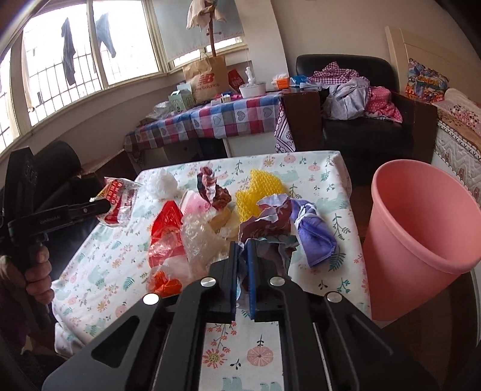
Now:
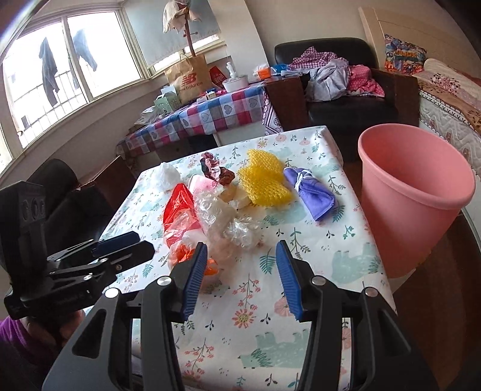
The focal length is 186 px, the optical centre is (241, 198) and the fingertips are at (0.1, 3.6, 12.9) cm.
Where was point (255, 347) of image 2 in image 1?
[220, 388]
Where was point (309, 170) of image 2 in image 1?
[313, 204]
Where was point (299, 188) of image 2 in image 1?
[299, 225]
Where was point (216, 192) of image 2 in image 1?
[207, 216]
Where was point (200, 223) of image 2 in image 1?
[184, 250]
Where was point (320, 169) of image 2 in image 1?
[326, 203]
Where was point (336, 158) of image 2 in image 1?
[346, 192]
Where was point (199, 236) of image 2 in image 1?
[181, 264]
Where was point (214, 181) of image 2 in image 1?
[208, 203]
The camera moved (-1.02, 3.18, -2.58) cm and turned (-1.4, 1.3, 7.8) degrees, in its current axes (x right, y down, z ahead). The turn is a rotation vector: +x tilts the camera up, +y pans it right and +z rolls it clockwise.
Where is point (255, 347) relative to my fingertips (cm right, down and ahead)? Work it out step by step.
Match in image 1: (220, 388)
Lens distortion: too large to triangulate
Depth ~ 12.4 cm
Right of the camera ~ 1.3 cm
Down from the camera ~ 13.2 cm
From the fingertips = (right, down, depth) - fingertips = (1.3, 13.2, 12.4) - (0.1, 3.6, 12.9) = (1.2, 9.6, -0.5) cm
Is that point where the fingertips would close? no
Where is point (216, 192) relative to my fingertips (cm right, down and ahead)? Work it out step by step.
Match in image 1: (207, 216)
Lens distortion: small
Without the rotation = (207, 216) rotated by (1.4, -1.3, -7.8) degrees = (205, 216)
Disparity in y = 216 - 192 = 24 px
Pixels from centre = 216 - 198 = 18 px
Depth = (focal length * move down - pixels from centre * move ahead) / disparity = (186 * 3.18 - 18 * (-2.58)) / 24 = (591.48 - (-46.44)) / 24 = 637.92 / 24 = 26.6 cm
Right of the camera = (x - centre x) * depth / focal length = (216 - 241) * 26.6 / 186 = -3.6 cm
Down from the camera = (y - centre y) * depth / focal length = (192 - 198) * 26.6 / 186 = -0.9 cm
From the fingertips = (right, down, depth) - fingertips = (-3.6, -0.9, 26.6) - (0.1, 3.6, 12.9) = (-3.7, -4.5, 13.7) cm
Is that point where the fingertips would close? no
